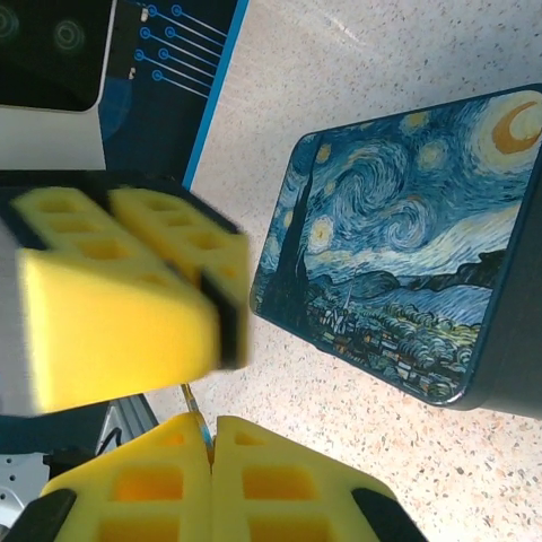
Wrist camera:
How far should the end effector advance along its axis to be level with the Starry Night box at pixel (413, 259)?
Options: 17 centimetres | 11 centimetres | 25 centimetres
11 centimetres
Need to know: does aligning with the Starry Night box at pixel (413, 259) require a leftward move of the jaws?
Options: No | Yes
No
